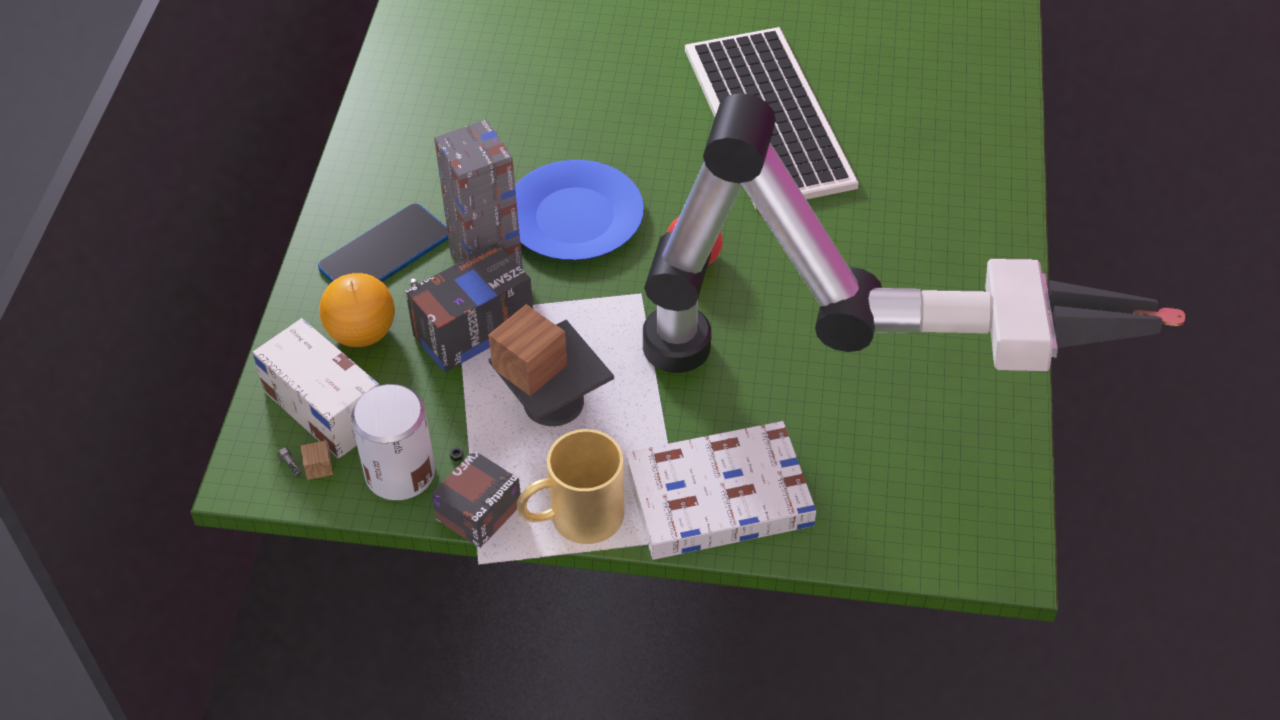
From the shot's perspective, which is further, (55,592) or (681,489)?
(55,592)

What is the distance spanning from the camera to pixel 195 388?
2.236m

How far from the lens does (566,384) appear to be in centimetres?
172.8

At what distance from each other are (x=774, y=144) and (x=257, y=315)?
884 mm

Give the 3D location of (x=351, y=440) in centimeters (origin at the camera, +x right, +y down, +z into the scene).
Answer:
(-30.7, 8.6, 174.7)

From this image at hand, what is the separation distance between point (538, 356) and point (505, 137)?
0.468 meters

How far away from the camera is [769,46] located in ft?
7.032

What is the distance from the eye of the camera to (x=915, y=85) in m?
2.115

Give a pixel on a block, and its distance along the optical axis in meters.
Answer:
(528, 349), 1.686 meters

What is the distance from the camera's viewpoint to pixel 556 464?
5.456 ft

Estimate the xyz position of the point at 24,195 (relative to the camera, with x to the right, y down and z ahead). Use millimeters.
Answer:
(-1154, -308, 3077)

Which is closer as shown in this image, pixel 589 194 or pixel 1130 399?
pixel 589 194

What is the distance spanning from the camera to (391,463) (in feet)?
5.442

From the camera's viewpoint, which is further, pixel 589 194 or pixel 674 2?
pixel 674 2

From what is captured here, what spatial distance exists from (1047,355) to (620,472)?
428mm

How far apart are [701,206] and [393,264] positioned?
1.488ft

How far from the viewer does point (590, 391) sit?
5.675ft

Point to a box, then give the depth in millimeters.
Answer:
(478,191), 1778 millimeters

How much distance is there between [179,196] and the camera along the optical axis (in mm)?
2109
